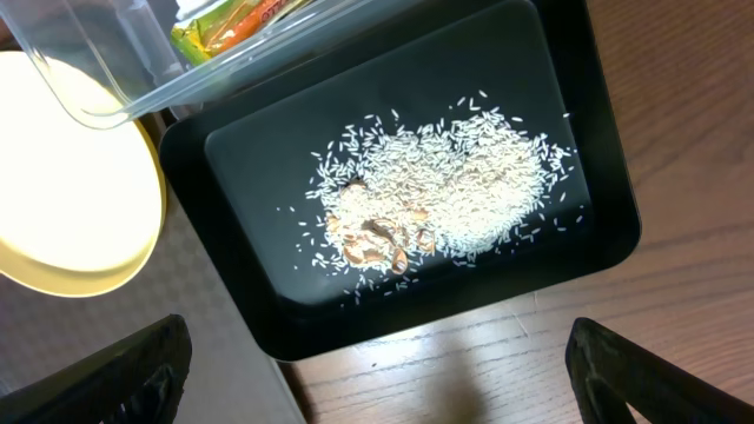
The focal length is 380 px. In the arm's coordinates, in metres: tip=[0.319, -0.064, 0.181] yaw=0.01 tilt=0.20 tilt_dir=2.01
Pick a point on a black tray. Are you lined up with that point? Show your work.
Black tray: at (509, 47)
Going straight down, the gripper lands at: (396, 195)
Offset right in the image ≈ 0.070 m
Offset up in the image ≈ 0.099 m
Image right, in the arm's axes = (cos(yaw), sin(yaw)) = (cos(0.01), sin(0.01)) = (1.000, 0.010)
Image up, in the arm's axes = (-sin(yaw), cos(yaw)) = (-0.010, 1.000)
Move = offset right × image right + offset up × image up = 0.070 × (1.000, 0.010) + 0.099 × (-0.010, 1.000) = (0.069, 0.100) m
New position = tip + move = (0.319, -0.064) + (0.069, 0.100) = (0.388, 0.036) m
Distance to move = √(0.069² + 0.100²) = 0.121 m
Lined up (within 0.02 m)? 0.121 ≥ 0.02, so no
